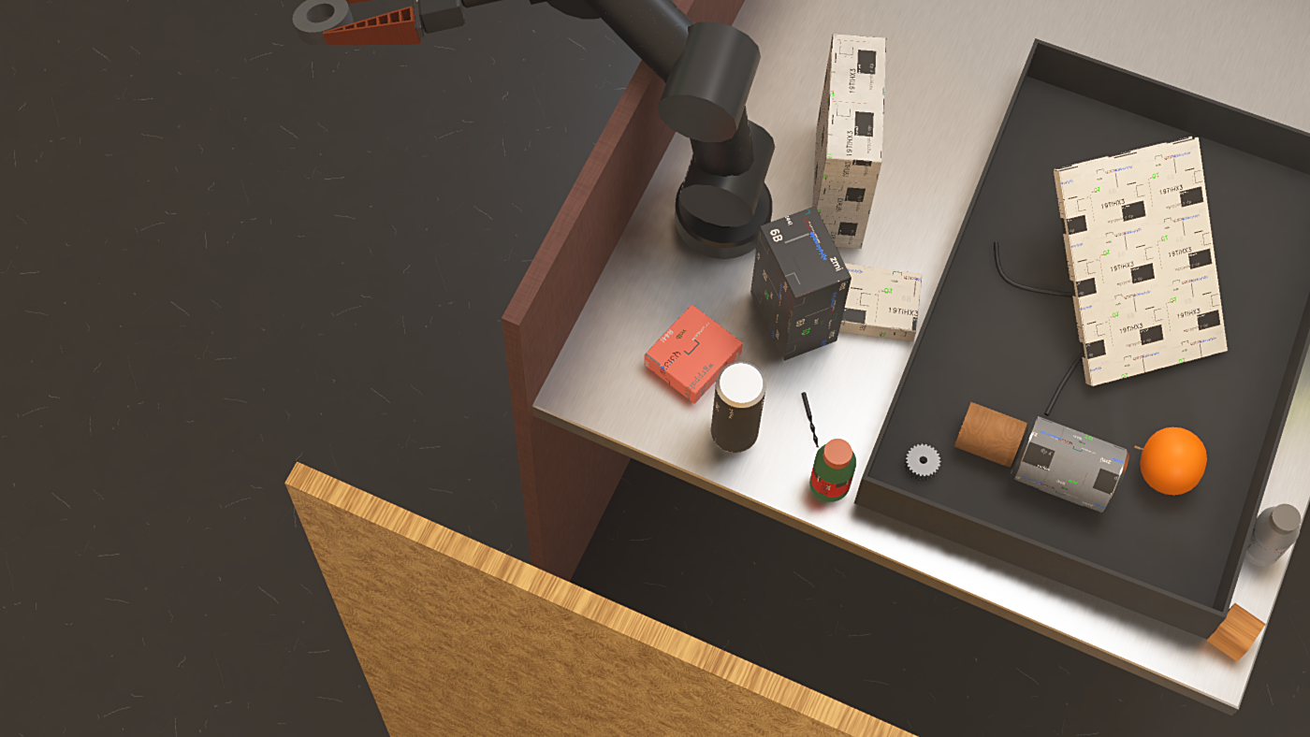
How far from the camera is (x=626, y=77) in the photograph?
10.954ft

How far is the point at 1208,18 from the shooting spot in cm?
247.6

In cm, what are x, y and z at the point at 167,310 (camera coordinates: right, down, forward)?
(-76.0, -9.0, 314.8)

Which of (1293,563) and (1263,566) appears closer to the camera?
(1263,566)

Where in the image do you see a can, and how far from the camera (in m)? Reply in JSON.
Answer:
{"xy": [1069, 465], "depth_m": 2.150}

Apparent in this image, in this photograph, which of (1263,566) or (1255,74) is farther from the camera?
(1255,74)

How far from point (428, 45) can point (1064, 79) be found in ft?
4.256

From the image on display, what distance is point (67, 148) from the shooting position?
326.5 centimetres

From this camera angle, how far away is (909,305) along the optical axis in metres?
2.277

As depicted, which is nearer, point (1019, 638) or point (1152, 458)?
point (1152, 458)

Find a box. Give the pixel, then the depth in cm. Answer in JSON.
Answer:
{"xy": [881, 303], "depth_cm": 227.7}

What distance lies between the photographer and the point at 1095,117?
2412mm

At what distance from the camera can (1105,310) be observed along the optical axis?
222.9 cm

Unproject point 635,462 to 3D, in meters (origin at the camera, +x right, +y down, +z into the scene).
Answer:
(-0.029, 0.142, 3.057)

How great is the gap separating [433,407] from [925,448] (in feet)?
3.542

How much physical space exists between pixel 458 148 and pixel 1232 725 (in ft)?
4.888

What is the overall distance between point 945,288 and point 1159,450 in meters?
0.313

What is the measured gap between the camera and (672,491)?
3.038 metres

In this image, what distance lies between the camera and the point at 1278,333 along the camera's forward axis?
229.7cm
